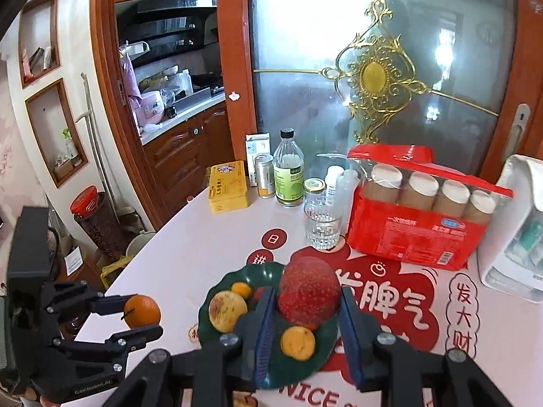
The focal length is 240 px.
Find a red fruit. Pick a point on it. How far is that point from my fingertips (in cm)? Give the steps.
Where the fingertips would meet: at (308, 296), depth ≈ 12.9 cm
Red fruit: at (308, 297), depth ≈ 10.6 cm
Forward = object depth - fingertip depth = 10.6 - 12.9 = -2.3 cm
Right of the fingertips ≈ 0.0 cm
Down from the fingertips ≈ -0.6 cm
Total distance = √(forward² + right² + down²) = √((-2.3)² + 0.0² + (-0.6)²) = 2.4 cm
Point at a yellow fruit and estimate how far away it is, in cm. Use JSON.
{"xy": [227, 306], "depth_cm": 35.7}
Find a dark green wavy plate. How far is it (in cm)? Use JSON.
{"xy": [286, 370], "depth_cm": 33.2}
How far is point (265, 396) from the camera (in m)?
0.309
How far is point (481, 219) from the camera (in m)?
0.360
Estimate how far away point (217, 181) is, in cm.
62.9
